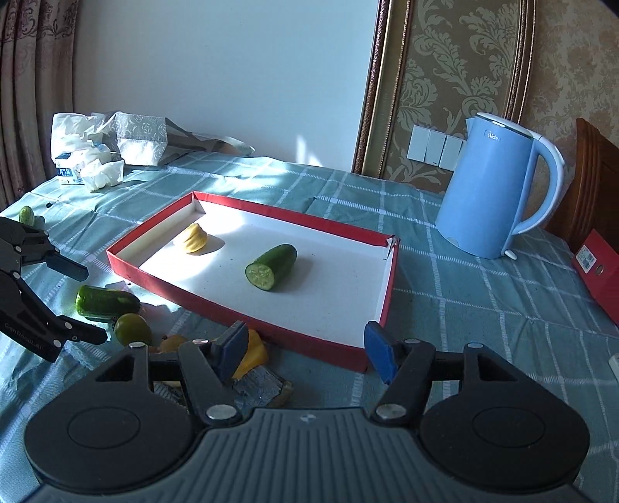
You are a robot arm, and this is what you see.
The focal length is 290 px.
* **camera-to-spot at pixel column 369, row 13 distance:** 52.0 cm
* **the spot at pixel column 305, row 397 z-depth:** 21.8 cm
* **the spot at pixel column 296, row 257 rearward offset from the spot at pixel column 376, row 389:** 11.3 cm
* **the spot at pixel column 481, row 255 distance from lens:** 43.0 cm
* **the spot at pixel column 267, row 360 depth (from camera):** 23.5 cm
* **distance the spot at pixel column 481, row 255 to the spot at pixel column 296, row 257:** 32.0 cm
